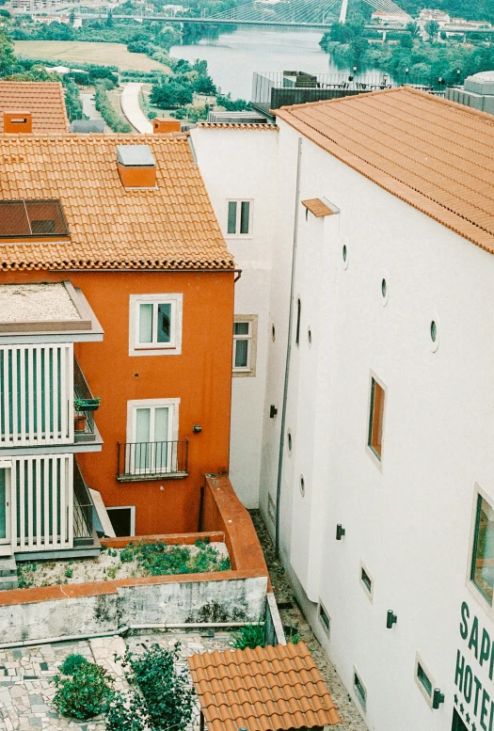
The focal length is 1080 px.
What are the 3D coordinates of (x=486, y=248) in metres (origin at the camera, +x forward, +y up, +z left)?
(13.12, 1.41, -2.90)

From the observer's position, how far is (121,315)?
23359 mm

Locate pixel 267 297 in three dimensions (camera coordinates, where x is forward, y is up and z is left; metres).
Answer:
(27.25, 1.70, -0.52)

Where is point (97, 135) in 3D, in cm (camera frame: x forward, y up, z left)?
(2611, 555, 360)

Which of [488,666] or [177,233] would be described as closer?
[488,666]

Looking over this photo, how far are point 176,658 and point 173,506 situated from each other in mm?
6142

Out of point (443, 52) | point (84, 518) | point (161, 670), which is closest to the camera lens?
point (161, 670)

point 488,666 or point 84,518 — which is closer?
point 488,666

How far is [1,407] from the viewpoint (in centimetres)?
1981

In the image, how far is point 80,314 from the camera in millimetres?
20375

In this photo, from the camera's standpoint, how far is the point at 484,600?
46.0 ft

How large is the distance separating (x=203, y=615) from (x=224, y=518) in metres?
2.70

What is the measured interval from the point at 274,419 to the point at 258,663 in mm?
11563

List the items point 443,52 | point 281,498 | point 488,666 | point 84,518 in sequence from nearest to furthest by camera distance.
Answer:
point 488,666 → point 84,518 → point 281,498 → point 443,52

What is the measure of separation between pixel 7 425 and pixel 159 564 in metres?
3.96

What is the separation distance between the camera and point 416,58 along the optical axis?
193ft

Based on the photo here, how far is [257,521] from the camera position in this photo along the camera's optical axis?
93.6 feet

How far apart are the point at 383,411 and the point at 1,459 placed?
7.08 m

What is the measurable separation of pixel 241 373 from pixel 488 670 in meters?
14.7

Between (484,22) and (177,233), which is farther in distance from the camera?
(484,22)

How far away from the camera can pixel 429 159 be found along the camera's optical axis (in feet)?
63.2

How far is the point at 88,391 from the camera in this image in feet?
71.9

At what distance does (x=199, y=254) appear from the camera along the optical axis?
76.7 ft
